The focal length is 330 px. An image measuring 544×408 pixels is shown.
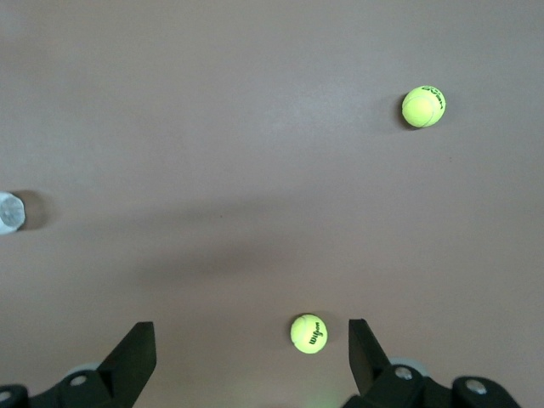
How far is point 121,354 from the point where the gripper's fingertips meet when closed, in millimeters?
63

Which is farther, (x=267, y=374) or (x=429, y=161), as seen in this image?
(x=267, y=374)

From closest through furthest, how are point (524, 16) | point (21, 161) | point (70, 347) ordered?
point (524, 16) < point (21, 161) < point (70, 347)

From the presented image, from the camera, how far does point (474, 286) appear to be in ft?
2.083

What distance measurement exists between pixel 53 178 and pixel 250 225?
1.239 ft

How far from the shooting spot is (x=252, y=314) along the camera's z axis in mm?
649

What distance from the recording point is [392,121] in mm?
584

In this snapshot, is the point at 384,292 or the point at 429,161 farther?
the point at 384,292

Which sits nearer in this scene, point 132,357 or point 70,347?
point 132,357

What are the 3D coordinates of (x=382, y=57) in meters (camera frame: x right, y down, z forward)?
(0.189, -0.257, 0.566)

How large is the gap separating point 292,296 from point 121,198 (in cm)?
37.4

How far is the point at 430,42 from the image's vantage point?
0.561 meters

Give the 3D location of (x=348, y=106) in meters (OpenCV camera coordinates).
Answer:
(0.131, -0.175, 0.581)

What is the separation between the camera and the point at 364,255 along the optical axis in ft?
2.056

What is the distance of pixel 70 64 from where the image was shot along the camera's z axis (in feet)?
1.881

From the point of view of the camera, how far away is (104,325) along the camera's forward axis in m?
0.656

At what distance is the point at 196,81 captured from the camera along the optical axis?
576 mm

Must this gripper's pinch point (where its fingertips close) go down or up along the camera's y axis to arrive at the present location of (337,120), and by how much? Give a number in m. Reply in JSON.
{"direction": "up", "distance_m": 0.211}

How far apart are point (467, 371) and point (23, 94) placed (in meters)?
1.004

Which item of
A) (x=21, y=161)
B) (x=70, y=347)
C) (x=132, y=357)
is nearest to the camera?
(x=132, y=357)

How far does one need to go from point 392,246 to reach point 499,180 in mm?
228

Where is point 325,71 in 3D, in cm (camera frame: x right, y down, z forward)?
(8.9, -23.3, 57.1)

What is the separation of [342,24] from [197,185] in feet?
1.245

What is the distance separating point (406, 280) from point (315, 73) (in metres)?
0.422

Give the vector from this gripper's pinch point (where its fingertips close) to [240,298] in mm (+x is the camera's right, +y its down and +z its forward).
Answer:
(-54, 123, 480)

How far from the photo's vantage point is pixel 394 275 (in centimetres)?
63.3

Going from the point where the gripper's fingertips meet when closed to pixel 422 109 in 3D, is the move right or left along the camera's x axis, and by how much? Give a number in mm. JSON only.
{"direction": "right", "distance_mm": 250}
